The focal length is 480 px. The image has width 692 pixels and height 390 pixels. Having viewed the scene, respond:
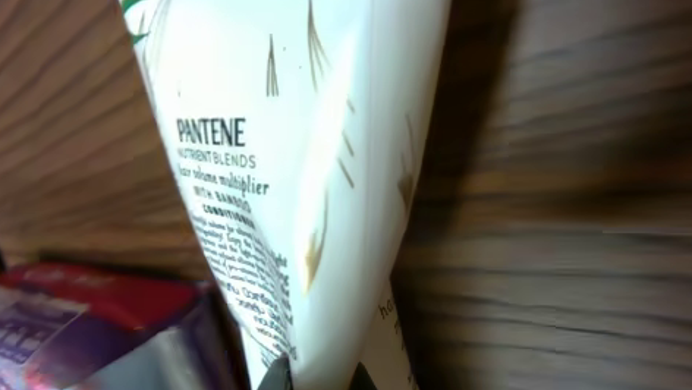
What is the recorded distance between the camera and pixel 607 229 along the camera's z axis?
9.6 cm

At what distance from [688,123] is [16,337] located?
0.583 feet

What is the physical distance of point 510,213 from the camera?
0.340ft

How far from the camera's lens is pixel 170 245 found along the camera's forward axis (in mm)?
163

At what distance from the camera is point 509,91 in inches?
3.75

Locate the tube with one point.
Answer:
(291, 142)

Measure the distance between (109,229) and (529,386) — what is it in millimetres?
153

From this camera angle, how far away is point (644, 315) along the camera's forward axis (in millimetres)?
99

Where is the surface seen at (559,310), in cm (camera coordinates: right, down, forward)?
(4.7, 2.6, 10.7)

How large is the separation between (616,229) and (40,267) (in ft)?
0.67

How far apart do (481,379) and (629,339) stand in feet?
0.12

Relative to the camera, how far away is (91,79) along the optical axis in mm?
151

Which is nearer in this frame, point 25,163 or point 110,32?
point 110,32

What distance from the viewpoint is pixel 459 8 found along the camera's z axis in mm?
93

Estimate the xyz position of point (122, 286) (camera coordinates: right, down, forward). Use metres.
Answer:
(-0.078, 0.032, 0.160)

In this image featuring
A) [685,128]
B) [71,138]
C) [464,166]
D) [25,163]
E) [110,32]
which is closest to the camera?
[685,128]

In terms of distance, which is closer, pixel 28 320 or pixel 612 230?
pixel 612 230

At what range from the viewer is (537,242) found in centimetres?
10.3
